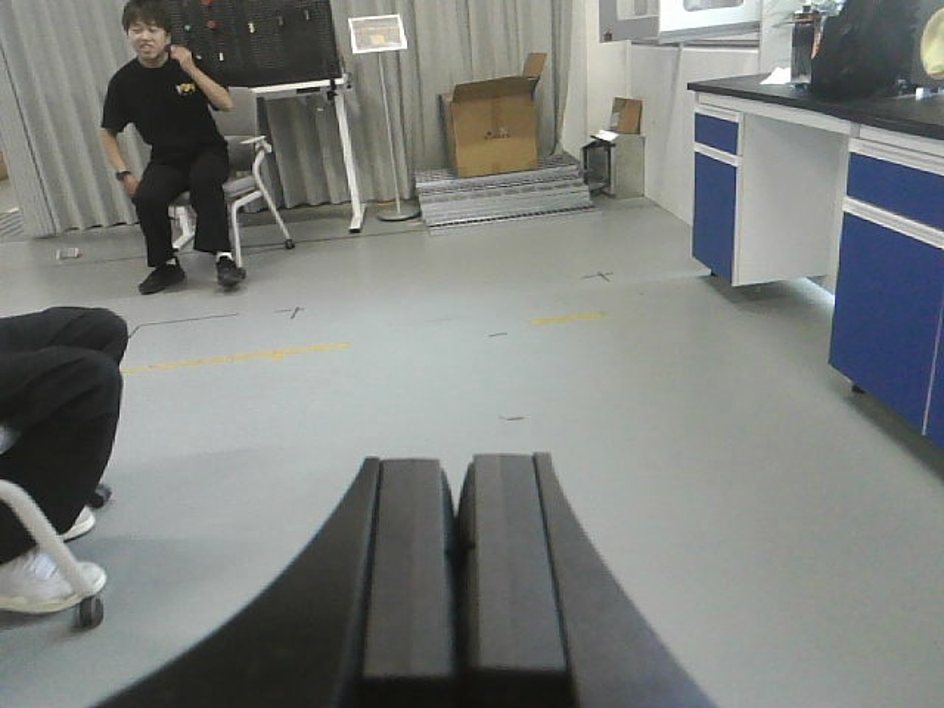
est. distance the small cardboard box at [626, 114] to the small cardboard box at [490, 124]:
79.9 centimeters
